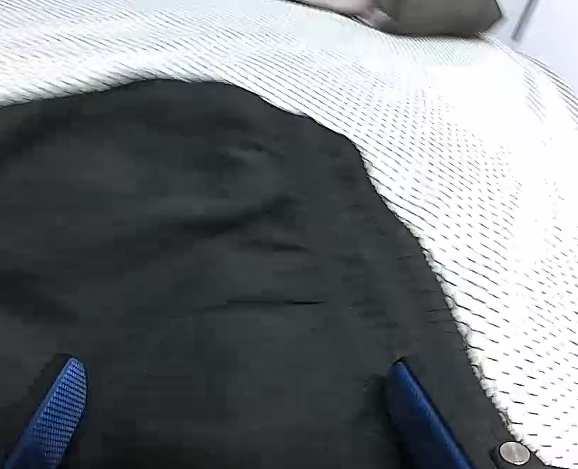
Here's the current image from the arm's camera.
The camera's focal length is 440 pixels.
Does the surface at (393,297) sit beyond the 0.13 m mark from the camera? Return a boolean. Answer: True
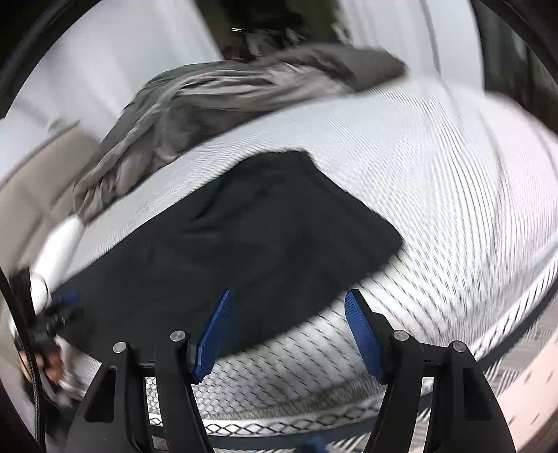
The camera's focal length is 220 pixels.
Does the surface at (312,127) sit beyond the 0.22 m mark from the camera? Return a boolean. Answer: True
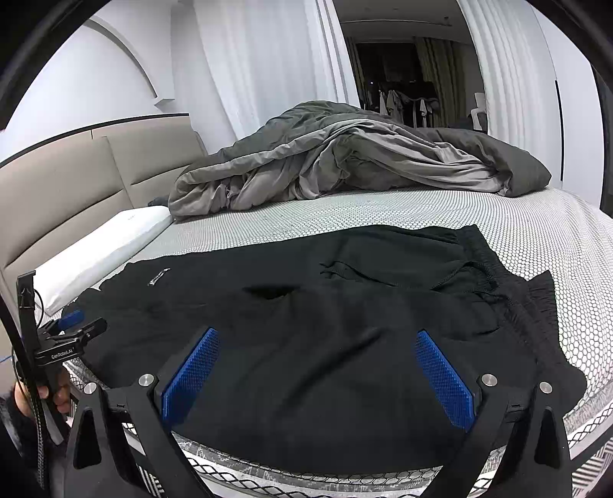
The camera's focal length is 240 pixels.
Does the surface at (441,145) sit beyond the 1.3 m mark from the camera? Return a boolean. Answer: False
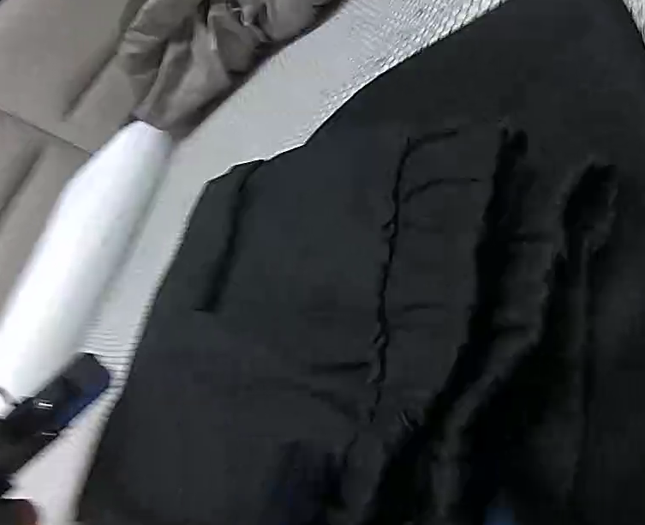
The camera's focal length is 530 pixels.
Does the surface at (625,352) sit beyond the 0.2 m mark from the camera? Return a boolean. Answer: False
